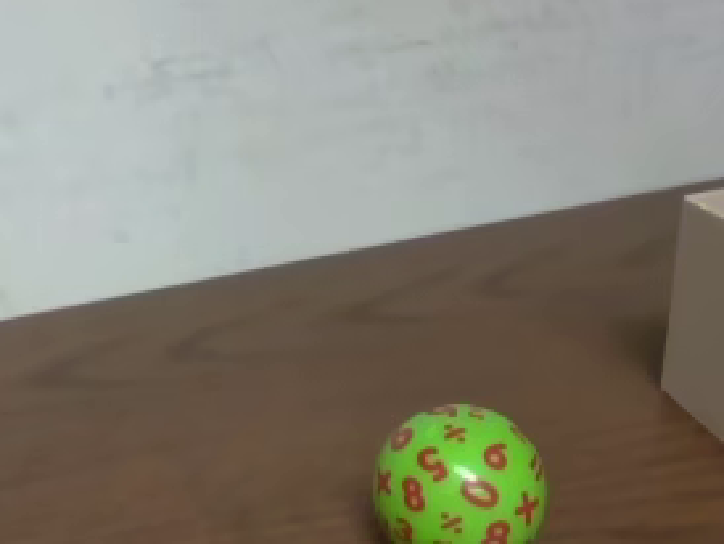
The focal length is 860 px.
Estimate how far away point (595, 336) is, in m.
0.490
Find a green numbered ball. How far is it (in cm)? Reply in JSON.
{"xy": [461, 474], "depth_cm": 30.9}
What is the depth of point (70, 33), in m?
0.525
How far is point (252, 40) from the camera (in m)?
0.548
